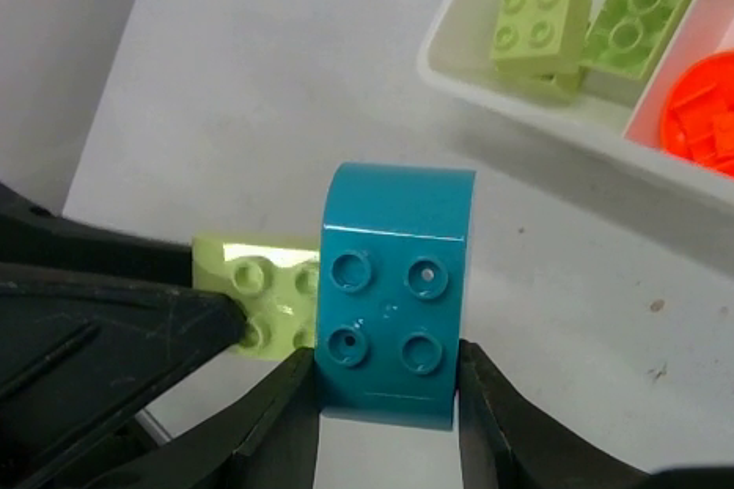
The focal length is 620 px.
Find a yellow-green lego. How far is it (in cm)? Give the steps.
Position in the image: (267, 274)
Edges: (255, 238), (255, 357)
Size in pixels = 357 - 238 = 119 px
Real size ≈ 3.1 cm
Distance = focal length · real size / size in pixels = 620 · 3.1 / 119 = 16.2 cm
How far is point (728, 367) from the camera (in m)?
0.227
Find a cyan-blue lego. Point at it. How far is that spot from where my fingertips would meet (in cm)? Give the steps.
Where the fingertips would meet: at (389, 358), depth ≈ 14.9 cm
Cyan-blue lego: at (396, 222), depth ≈ 13.1 cm
Forward = object depth - fingertip depth = 13.1 - 14.9 = -1.8 cm
Right of the fingertips ≈ 0.2 cm
Down from the fingertips ≈ -3.1 cm
Distance = √(forward² + right² + down²) = √((-1.8)² + 0.2² + (-3.1)²) = 3.6 cm
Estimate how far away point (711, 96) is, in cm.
21.9
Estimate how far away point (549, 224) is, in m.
0.278
